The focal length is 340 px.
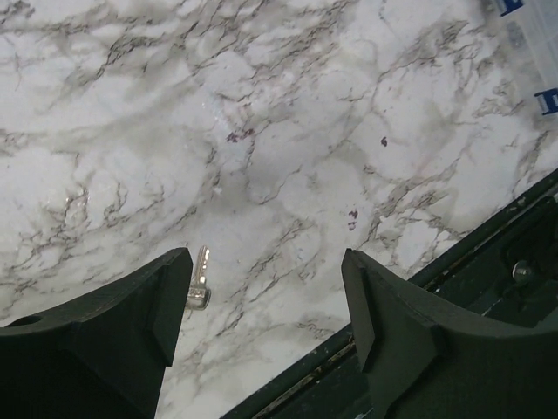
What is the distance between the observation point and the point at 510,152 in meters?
0.397

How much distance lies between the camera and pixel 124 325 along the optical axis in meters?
0.086

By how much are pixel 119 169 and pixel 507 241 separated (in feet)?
1.391

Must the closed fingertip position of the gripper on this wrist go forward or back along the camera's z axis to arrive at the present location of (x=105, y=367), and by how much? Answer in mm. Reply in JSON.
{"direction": "back", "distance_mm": 72}

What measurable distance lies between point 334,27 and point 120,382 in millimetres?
329

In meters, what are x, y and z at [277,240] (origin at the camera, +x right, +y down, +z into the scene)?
(-0.004, 0.024, 0.309)

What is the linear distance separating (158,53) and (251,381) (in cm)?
28.9

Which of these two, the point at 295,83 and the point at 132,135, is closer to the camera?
the point at 132,135

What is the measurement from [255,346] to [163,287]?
0.711 feet

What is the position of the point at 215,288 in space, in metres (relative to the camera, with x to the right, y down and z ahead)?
(-0.057, 0.064, 0.293)

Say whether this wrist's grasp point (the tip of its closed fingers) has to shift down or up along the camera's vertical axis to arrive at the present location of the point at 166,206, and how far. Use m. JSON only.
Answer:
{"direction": "up", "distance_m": 0.025}

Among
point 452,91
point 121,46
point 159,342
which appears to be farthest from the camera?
point 452,91

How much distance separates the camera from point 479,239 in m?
0.390

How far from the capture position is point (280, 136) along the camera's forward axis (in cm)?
30.5

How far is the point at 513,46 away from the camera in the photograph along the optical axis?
1.216 feet

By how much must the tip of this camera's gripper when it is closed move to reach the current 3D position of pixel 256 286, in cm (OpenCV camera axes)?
(-1.6, 4.6, 15.6)

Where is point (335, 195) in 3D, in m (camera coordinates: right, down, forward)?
(0.051, -0.018, 0.325)

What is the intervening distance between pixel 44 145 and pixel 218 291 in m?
0.174

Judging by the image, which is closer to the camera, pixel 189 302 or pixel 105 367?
pixel 105 367

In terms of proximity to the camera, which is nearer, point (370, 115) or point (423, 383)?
point (423, 383)

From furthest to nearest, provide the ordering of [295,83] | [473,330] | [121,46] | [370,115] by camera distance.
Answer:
[370,115]
[295,83]
[121,46]
[473,330]

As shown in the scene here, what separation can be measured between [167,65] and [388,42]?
213mm

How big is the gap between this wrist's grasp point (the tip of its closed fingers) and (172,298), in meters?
0.044

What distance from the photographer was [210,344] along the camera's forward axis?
0.294 m

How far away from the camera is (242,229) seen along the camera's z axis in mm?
298

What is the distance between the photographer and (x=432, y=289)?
0.372 metres

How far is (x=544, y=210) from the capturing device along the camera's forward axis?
16.53 inches
